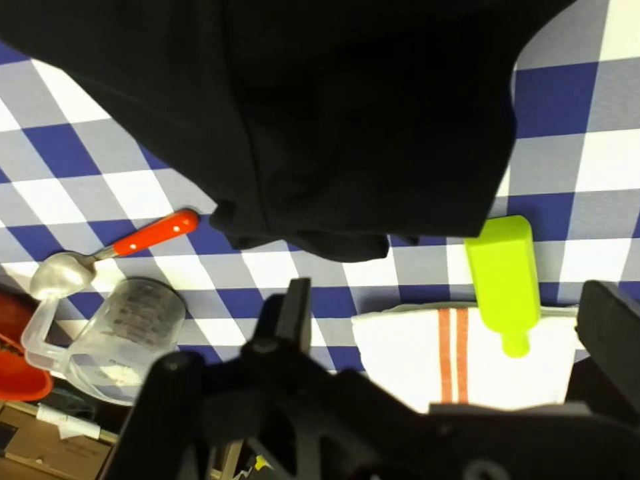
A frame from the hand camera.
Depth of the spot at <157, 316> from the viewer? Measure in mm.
Around 422 millimetres.
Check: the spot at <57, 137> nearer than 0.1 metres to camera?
No.
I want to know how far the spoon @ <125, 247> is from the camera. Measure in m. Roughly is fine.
Around 0.41 metres.
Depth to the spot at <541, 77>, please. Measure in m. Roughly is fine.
Around 0.25 metres.
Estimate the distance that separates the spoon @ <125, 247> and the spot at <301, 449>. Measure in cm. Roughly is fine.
Around 34 centimetres.
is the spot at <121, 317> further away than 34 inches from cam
No.
